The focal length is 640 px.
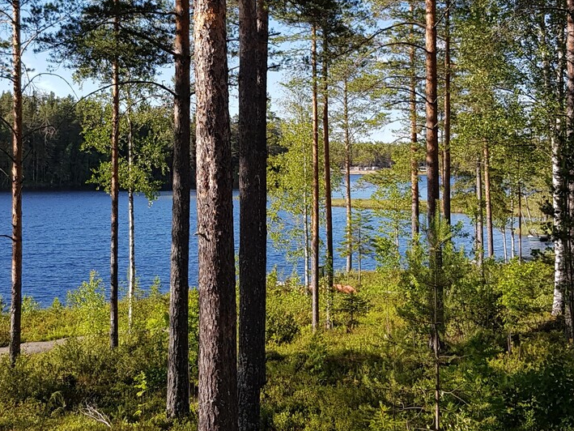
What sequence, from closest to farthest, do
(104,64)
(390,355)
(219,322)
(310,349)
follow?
(219,322) < (390,355) < (104,64) < (310,349)

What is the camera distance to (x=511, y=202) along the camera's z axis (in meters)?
34.0

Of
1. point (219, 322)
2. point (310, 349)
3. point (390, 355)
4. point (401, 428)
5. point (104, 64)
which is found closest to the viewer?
point (219, 322)

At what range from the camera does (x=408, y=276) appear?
9.45m

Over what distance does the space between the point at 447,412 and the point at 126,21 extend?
820cm

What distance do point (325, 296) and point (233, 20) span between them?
11.3 metres

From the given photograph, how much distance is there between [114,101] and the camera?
709 inches

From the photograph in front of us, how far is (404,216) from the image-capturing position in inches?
1060

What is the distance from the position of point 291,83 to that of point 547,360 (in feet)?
47.0

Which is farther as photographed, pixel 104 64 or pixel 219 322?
pixel 104 64

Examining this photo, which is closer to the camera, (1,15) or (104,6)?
(104,6)

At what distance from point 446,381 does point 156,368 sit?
26.0 feet

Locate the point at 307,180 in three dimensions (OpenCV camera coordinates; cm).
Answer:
(68, -146, 2522)

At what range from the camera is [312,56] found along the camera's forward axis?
1813 cm

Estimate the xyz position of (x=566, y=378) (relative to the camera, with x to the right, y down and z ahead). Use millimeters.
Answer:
(4554, 2618, 12073)

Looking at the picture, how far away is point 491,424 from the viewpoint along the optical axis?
1026cm

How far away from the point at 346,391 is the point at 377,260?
7944 millimetres

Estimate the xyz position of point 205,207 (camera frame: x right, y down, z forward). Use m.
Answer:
(-1.01, -0.11, 7.72)

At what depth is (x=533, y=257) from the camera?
18530 millimetres

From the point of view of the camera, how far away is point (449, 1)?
55.8 feet

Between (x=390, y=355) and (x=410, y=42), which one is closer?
(x=390, y=355)

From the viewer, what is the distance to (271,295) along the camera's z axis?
90.6 feet

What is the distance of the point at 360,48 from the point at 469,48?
500 centimetres
